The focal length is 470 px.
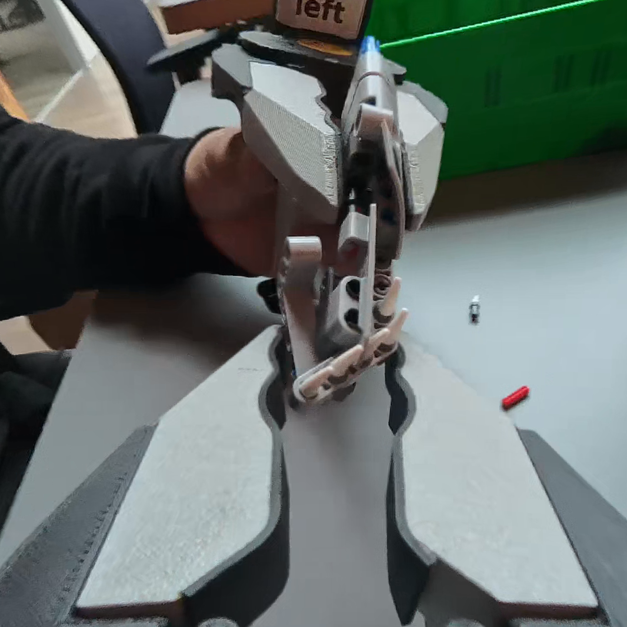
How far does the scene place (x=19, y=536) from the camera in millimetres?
231

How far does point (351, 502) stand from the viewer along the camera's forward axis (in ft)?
0.670

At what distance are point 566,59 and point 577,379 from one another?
0.722 ft

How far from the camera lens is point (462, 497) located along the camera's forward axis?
0.242 ft

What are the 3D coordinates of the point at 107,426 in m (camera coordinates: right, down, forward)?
(-0.116, 0.068, 0.273)

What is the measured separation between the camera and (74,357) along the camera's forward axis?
326 millimetres

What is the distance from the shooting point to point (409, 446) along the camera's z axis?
87mm

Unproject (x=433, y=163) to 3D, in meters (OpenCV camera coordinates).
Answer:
(0.038, -0.044, 0.152)

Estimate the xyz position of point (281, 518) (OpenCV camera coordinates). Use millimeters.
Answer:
(-5, 33, 72)

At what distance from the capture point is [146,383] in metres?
0.294

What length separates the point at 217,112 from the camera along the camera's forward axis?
0.614 m

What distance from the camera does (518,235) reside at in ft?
1.051

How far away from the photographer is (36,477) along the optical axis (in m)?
0.257
